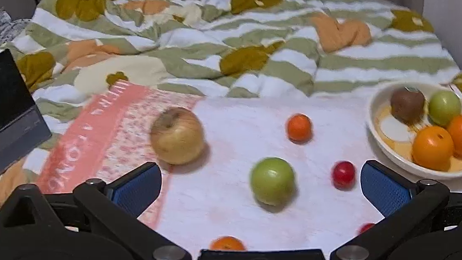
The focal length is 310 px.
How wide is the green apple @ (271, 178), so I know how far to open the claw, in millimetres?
48 millimetres
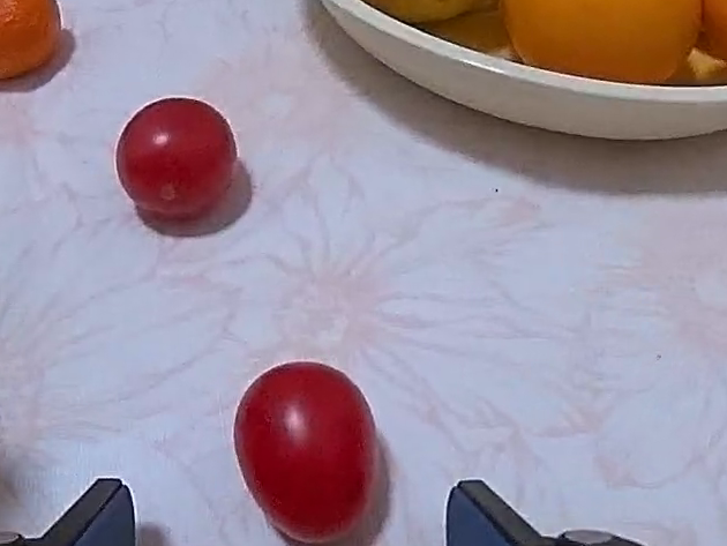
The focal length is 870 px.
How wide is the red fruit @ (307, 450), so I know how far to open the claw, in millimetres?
26 millimetres
